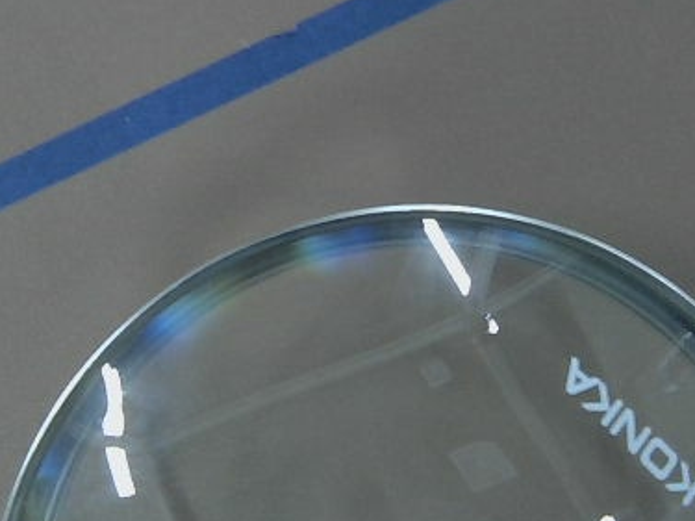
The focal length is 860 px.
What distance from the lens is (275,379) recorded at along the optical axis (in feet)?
0.692

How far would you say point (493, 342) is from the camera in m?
0.208

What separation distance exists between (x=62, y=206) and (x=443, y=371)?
0.337 feet

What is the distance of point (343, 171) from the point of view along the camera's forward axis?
0.701 ft

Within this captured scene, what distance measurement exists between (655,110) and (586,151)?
0.020 meters

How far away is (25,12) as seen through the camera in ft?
0.690

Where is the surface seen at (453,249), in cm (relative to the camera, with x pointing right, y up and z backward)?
(2.6, 0.3, -20.7)

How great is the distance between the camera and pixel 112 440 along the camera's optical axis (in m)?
0.211

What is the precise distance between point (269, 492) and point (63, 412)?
53 mm

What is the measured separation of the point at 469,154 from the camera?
213 millimetres

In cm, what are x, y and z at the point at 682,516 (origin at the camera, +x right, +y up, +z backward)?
(8.1, -6.2, -20.6)

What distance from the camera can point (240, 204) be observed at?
8.47 inches

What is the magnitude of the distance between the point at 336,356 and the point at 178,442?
0.142 feet

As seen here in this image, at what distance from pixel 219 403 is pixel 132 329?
2.8cm

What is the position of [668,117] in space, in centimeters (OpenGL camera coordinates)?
(8.0, 3.6, -21.0)

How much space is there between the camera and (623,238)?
21.4cm

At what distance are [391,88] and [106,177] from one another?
2.90 inches

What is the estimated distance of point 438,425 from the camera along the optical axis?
0.694 feet
